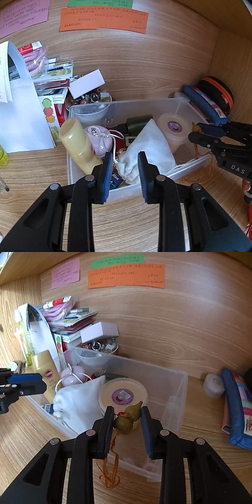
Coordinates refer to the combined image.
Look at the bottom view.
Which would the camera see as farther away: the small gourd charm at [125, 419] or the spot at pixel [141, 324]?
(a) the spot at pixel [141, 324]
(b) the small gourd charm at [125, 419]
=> a
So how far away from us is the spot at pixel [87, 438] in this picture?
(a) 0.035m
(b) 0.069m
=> b
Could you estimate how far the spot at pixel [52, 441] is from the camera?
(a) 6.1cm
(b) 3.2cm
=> a
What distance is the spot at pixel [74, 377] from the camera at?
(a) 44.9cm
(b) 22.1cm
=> b
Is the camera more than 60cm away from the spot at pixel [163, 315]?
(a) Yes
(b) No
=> b
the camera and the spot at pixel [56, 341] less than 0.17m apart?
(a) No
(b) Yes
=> a
